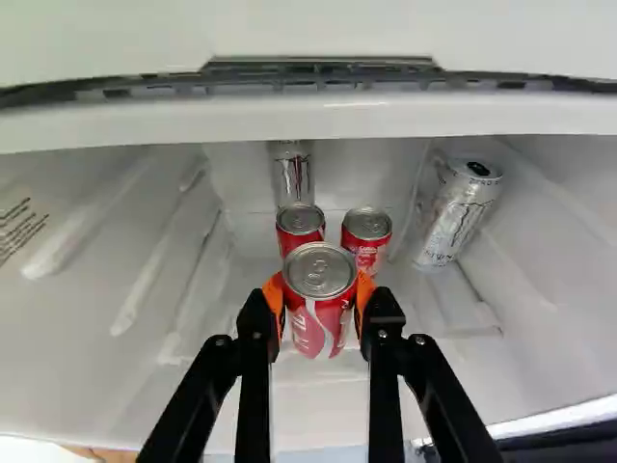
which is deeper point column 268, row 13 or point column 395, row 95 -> When point column 268, row 13 and point column 395, row 95 are compared by camera distance, the farther is point column 395, row 95.
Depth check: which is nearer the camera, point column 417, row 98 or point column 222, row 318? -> Of point column 417, row 98 and point column 222, row 318, the camera is closer to point column 417, row 98.
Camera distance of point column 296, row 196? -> The camera sees point column 296, row 196 at a depth of 34.2 centimeters.
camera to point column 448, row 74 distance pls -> The distance from the camera to point column 448, row 74 is 8.9 centimeters.
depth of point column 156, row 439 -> The camera's distance to point column 156, row 439 comes out to 8.0 centimeters.
